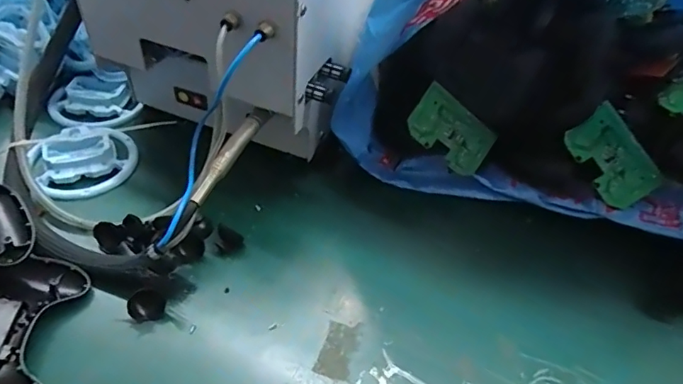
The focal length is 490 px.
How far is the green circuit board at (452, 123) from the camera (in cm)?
47.0
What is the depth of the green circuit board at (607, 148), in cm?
44.8
